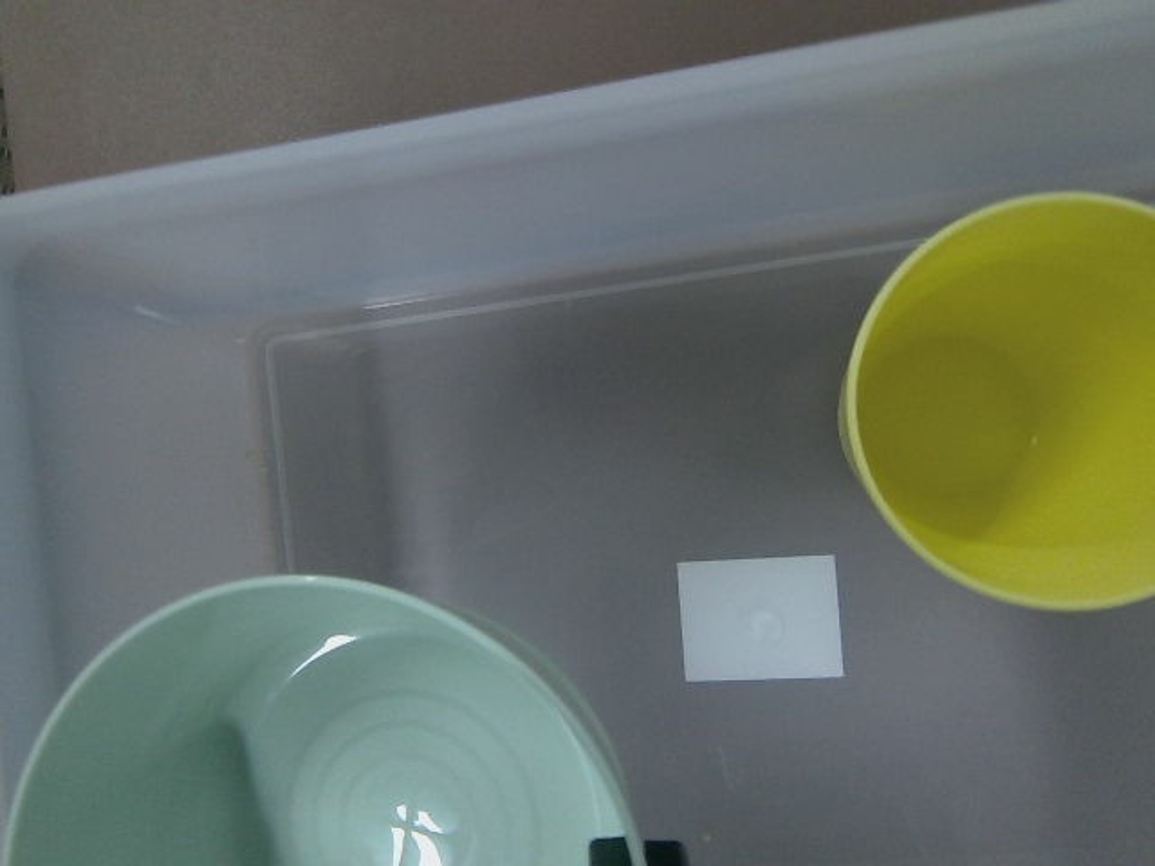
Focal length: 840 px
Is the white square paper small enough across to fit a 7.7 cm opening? yes
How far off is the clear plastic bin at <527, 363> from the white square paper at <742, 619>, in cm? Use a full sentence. Going straight from the white square paper at <742, 619> to the clear plastic bin at <527, 363> covers 9.9 cm.
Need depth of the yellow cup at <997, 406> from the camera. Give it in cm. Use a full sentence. The camera is separated from the yellow cup at <997, 406> by 23.3 cm.
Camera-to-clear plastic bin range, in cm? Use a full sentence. The scene depth at the clear plastic bin is 25.4 cm.
